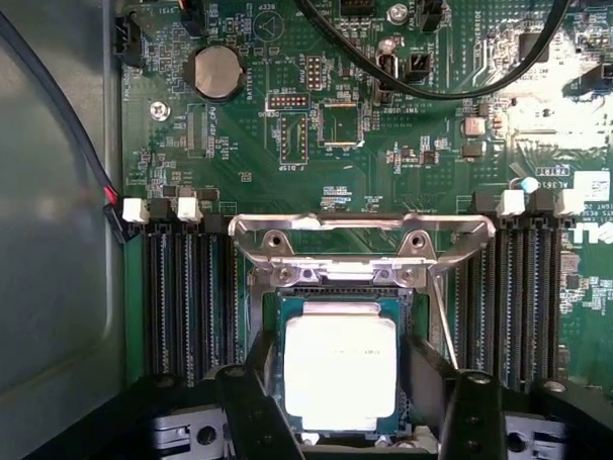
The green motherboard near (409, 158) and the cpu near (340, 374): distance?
About 8.5 centimetres

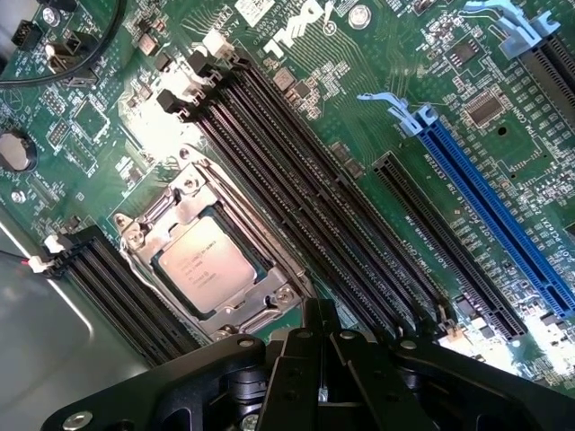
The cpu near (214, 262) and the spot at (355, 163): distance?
About 8.1 centimetres

